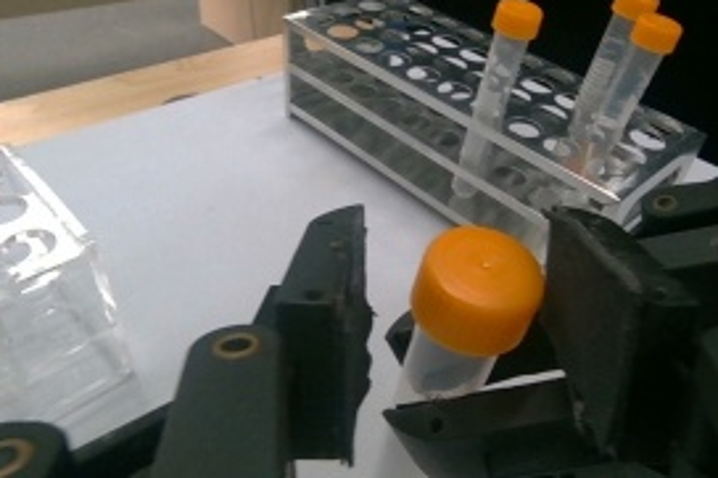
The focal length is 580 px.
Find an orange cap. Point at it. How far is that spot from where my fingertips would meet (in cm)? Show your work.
Where the fingertips would meet: pixel (449, 256), depth: about 11.2 cm
Orange cap: pixel (479, 283), depth: about 9.4 cm
Forward = object depth - fingertip depth = 9.4 - 11.2 = -1.8 cm
Right of the fingertips: about 0.3 cm
Down from the fingertips: about 0.4 cm
Straight-line distance = sqrt(forward^2 + right^2 + down^2) = sqrt((-1.8)^2 + 0.3^2 + 0.4^2) = 1.9 cm
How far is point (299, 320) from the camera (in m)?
0.076
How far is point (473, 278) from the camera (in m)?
0.095
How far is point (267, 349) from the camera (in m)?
0.070
